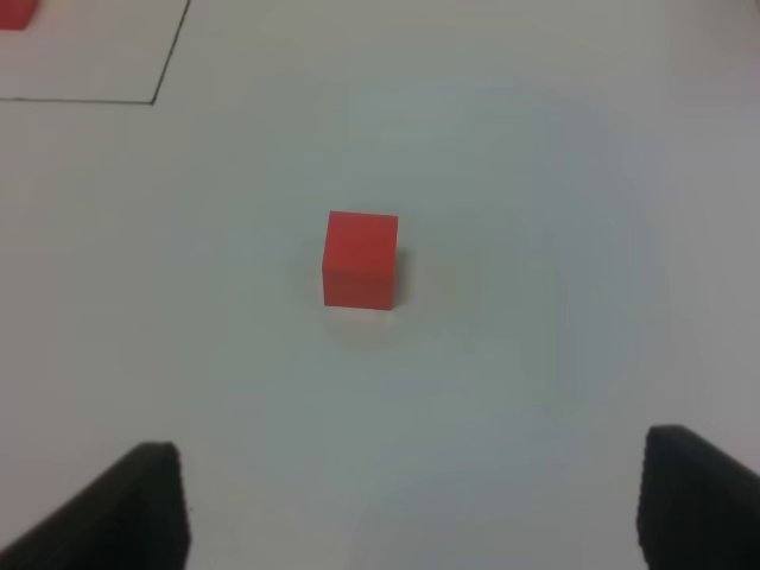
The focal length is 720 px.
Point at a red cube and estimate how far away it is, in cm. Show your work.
Location: (360, 258)
Edge pixels: (357, 308), (364, 212)
Apparent span = sqrt((364 - 357)^2 + (308 - 212)^2) = 96 px
Physical span: about 5.5 cm
Depth = focal length * physical span / apparent span = 720 * 5.5 / 96 = 41.2 cm
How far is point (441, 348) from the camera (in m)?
0.402
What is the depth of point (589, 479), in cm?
35.9
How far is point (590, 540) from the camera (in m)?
0.341
